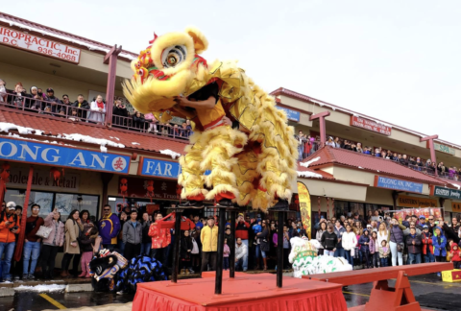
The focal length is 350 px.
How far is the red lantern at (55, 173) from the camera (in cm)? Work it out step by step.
Edges: (55, 167), (55, 181)
Physical size: about 30.4 cm
Size in the image = 181 - 167 = 14 px
Depth = focal length * physical size / size in the image = 350 * 30.4 / 14 = 760.0 cm
